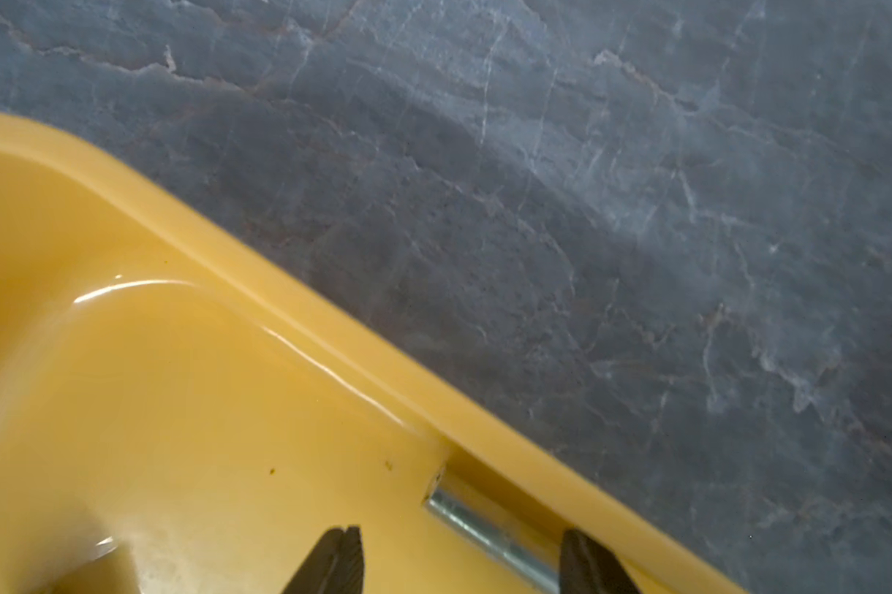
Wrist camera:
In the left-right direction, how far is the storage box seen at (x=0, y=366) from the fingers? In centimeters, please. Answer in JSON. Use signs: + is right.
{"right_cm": -11.9}
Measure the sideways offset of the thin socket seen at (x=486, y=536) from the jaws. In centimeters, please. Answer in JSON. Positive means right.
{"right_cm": 0.6}
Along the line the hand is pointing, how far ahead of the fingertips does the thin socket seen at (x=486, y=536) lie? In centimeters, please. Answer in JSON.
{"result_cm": 2.2}
